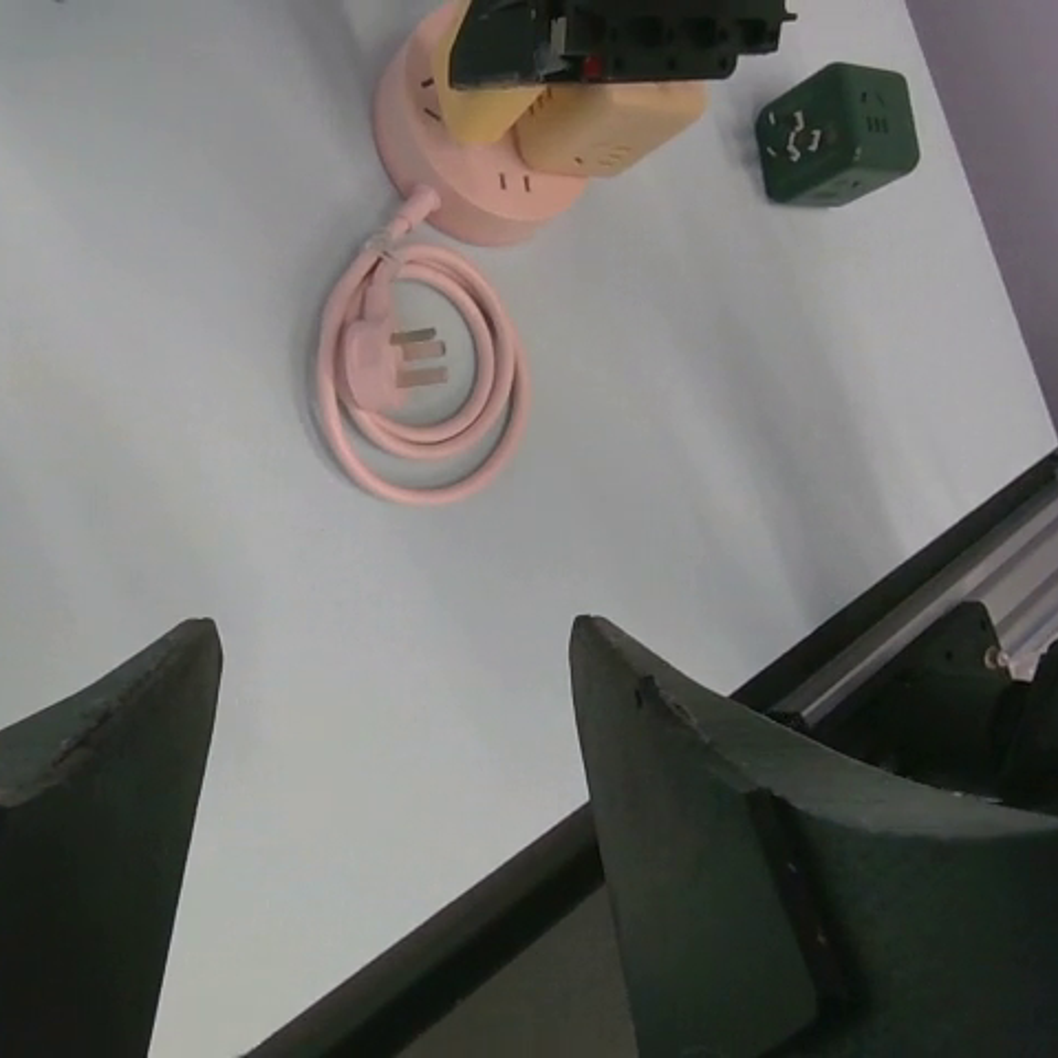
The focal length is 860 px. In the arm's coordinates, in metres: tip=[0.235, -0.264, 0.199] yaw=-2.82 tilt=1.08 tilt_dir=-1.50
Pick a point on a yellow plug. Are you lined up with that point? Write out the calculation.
Yellow plug: pixel (587, 131)
Where the gripper would land if lowered straight down: (178, 649)
Offset right in the image: about 0.144 m
Offset up in the image: about 0.209 m
Image right, in the arm's axes = (cos(yaw), sin(yaw)) = (cos(-2.82), sin(-2.82)) = (-0.949, -0.316)
Image up, in the arm's axes = (-sin(yaw), cos(yaw)) = (0.316, -0.949)
Move = offset right * image right + offset up * image up = 0.144 * (-0.949, -0.316) + 0.209 * (0.316, -0.949) = (-0.071, -0.244) m
Target = tip + move = (0.235, -0.264) + (-0.071, -0.244) = (0.164, -0.508) m
Distance to move = sqrt((-0.071)^2 + (-0.244)^2) = 0.254 m
Lined up (within 0.02 m)? 0.254 >= 0.02, so no
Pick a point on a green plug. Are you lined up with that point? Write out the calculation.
Green plug: pixel (838, 137)
Where the gripper would land if lowered straight down: (178, 649)
Offset right in the image: about 0.323 m
Offset up in the image: about 0.265 m
Image right, in the arm's axes = (cos(yaw), sin(yaw)) = (cos(-2.82), sin(-2.82)) = (-0.949, -0.316)
Image up, in the arm's axes = (-sin(yaw), cos(yaw)) = (0.316, -0.949)
Move = offset right * image right + offset up * image up = 0.323 * (-0.949, -0.316) + 0.265 * (0.316, -0.949) = (-0.223, -0.354) m
Target = tip + move = (0.235, -0.264) + (-0.223, -0.354) = (0.012, -0.618) m
Distance to move = sqrt((-0.223)^2 + (-0.354)^2) = 0.418 m
Lined up (within 0.02 m)? 0.418 >= 0.02, so no
